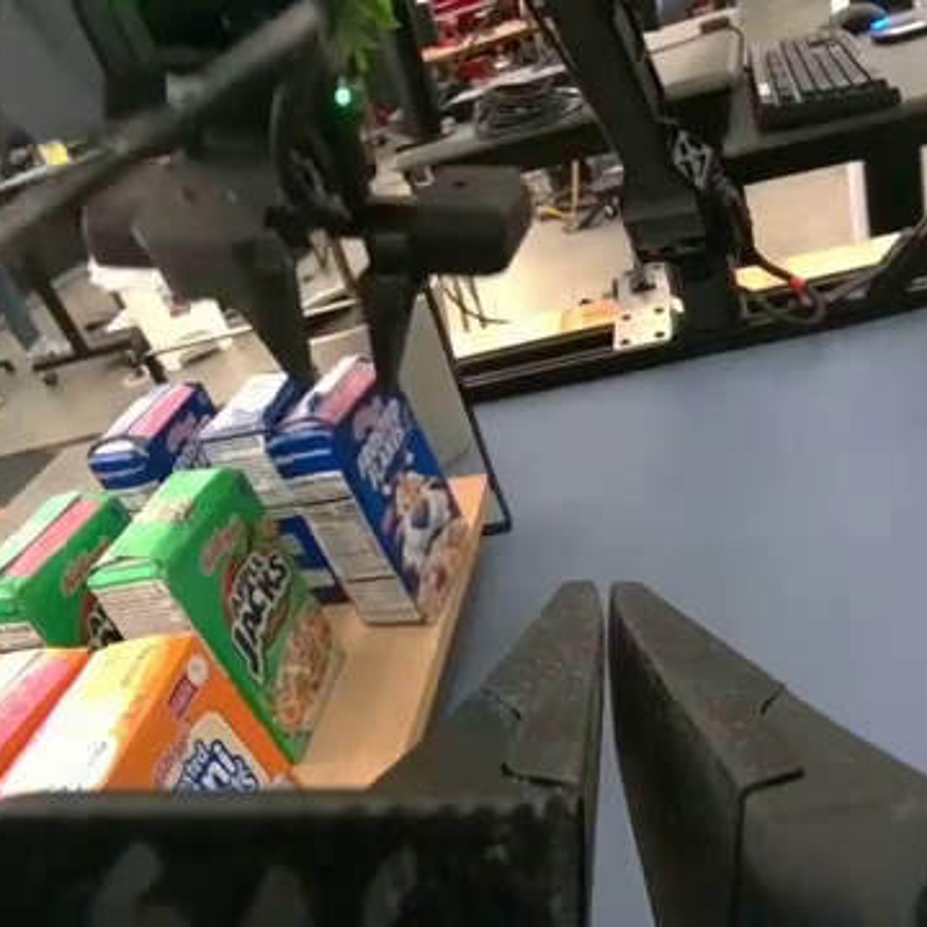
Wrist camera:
[request] open gripper how much for the blue box at [356, 464]? A rough figure will do. Don't use digits.
[reply] seven centimetres
[request] I need the length of the blue box at [356, 464]. A rough figure will do. Don't use digits.
[reply] thirteen centimetres
[request] What's the distance from my viewpoint to the blue box at [356, 464]? A rough figure will do. Don't use digits.
[reply] forty centimetres
